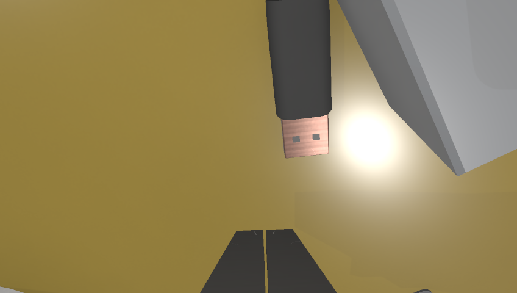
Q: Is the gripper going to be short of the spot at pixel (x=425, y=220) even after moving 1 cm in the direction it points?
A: yes
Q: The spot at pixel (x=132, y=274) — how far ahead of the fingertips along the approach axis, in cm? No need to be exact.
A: That'd be 2 cm.
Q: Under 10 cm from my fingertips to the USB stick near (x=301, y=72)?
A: yes
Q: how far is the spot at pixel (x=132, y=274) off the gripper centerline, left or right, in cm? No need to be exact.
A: About 5 cm left.
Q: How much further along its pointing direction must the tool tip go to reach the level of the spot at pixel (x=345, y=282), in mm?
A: The spot at pixel (x=345, y=282): 22 mm.
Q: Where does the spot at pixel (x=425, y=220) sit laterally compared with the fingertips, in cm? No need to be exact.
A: That's 5 cm right.
